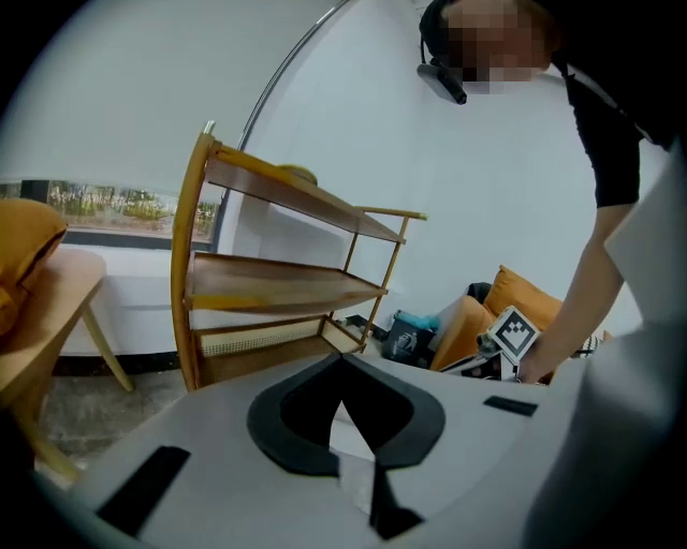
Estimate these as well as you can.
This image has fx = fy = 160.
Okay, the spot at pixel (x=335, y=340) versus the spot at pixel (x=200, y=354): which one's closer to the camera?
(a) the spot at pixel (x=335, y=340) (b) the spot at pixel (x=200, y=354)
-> b
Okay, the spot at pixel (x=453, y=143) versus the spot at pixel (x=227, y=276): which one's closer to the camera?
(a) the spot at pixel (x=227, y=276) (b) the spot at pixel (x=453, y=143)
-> a
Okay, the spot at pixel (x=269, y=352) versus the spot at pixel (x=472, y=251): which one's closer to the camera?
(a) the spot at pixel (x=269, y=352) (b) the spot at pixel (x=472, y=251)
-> a
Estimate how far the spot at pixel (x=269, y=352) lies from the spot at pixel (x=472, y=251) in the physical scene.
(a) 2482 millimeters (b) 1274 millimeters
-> b
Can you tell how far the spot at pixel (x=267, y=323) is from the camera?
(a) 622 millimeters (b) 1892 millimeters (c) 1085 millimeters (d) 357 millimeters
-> a
